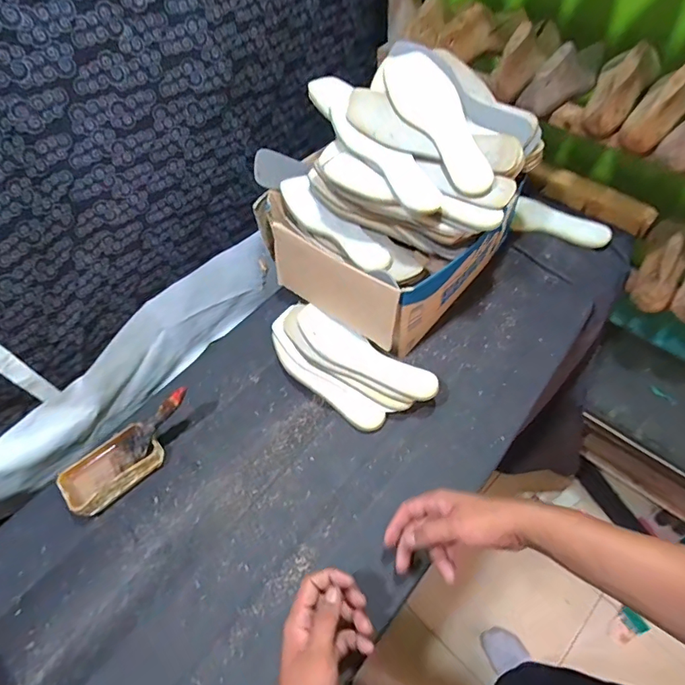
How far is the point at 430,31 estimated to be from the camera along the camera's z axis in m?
0.77

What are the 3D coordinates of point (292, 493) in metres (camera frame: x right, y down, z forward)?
(-0.068, 0.207, 0.625)

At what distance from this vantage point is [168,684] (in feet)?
1.71

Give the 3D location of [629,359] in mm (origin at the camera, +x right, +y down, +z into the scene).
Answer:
(646, 38, 1027)

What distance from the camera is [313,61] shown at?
873mm

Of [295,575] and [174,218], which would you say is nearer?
[295,575]

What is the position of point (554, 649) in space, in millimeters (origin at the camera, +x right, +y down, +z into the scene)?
(570, 824, 1229)

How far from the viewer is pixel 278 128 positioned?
890 millimetres

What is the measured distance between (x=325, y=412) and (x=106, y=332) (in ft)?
1.42

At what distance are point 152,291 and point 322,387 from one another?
16.60 inches

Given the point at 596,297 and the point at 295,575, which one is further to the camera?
the point at 596,297

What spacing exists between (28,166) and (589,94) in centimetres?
84.4

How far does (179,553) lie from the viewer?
2.012 feet

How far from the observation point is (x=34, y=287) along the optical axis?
66.9 centimetres

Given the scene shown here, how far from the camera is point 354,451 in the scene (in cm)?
65.5

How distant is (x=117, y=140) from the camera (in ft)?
2.22

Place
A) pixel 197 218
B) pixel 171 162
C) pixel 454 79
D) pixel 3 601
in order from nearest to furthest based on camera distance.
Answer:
pixel 3 601
pixel 454 79
pixel 171 162
pixel 197 218

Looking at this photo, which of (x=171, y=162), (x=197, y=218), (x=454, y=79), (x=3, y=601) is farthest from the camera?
(x=197, y=218)

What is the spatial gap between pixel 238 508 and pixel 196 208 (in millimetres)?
536

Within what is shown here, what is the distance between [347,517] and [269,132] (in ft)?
2.31

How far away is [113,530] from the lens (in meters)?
0.62

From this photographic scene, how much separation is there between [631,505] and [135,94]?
5.517 feet

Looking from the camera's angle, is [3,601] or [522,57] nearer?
[3,601]
